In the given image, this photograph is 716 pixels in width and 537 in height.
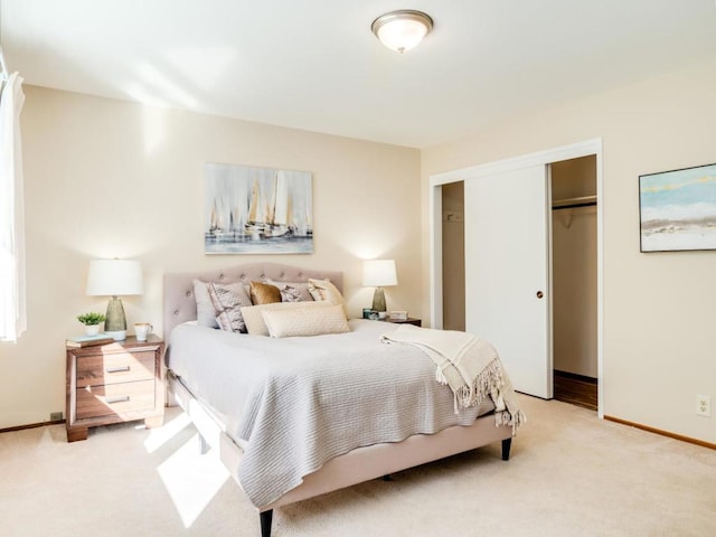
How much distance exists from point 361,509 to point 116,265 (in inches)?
91.4

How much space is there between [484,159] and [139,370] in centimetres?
340

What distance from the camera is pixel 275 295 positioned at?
3.79 meters

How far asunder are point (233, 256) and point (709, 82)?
3.59m

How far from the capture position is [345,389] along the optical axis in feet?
7.18

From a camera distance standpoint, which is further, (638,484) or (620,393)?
(620,393)

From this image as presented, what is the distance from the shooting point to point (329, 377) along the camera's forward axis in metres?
2.18

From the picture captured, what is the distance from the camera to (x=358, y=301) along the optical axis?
193 inches

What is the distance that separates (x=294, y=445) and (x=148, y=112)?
2.97 m

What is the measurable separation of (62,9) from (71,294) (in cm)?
195

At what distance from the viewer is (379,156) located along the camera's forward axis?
5039mm

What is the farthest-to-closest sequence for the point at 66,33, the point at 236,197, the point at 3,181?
1. the point at 236,197
2. the point at 66,33
3. the point at 3,181

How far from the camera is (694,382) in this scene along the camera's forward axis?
10.3 feet

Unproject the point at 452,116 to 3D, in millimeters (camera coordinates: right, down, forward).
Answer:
(800, -1283, 4168)

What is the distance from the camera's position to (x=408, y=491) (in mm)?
2441

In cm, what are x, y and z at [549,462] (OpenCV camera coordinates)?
(108, 109, 278)

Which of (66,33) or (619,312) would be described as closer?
(66,33)

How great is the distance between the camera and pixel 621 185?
351 centimetres

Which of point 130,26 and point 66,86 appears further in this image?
point 66,86

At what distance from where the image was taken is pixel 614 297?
3568 mm

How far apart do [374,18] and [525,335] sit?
9.52 feet

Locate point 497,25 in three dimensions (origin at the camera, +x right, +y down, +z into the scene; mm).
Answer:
(731, -1277, 2586)

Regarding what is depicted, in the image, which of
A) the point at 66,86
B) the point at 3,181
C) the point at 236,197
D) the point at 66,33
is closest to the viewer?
the point at 3,181
